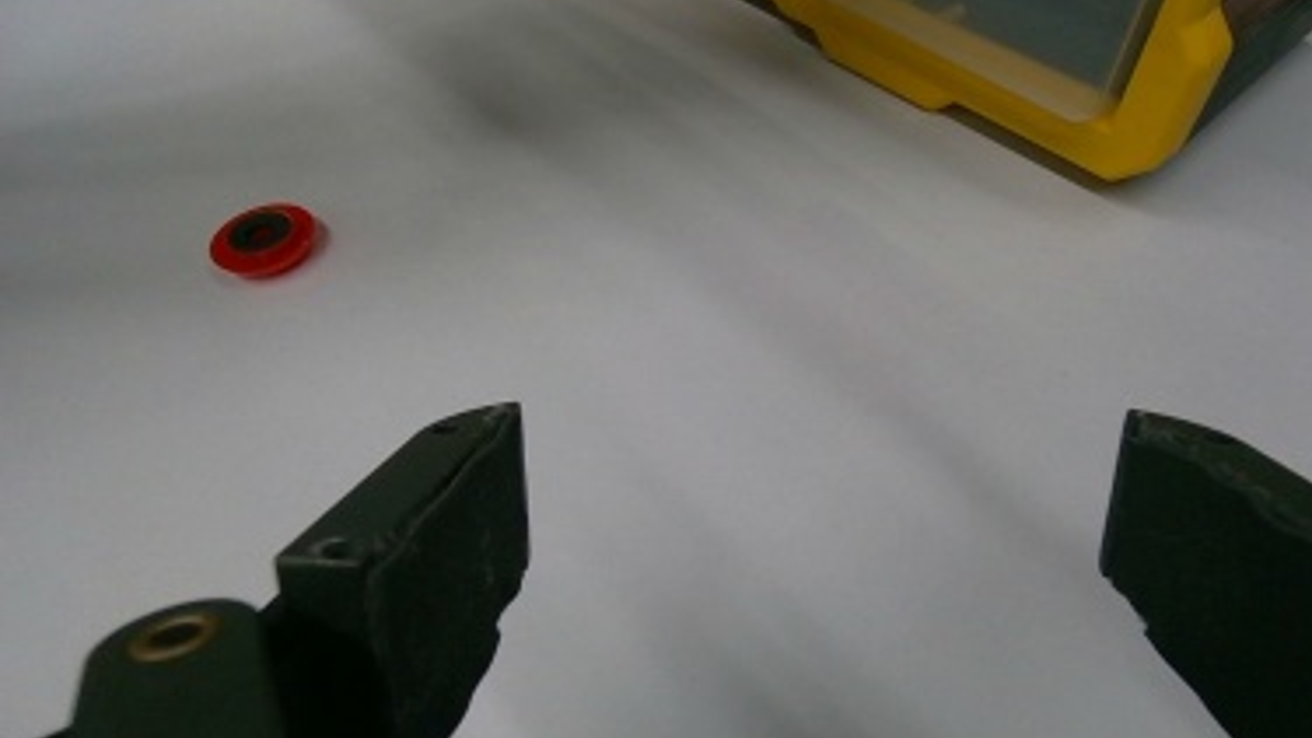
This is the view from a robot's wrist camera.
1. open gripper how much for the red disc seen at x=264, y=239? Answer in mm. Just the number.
30
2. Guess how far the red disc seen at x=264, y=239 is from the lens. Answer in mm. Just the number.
224
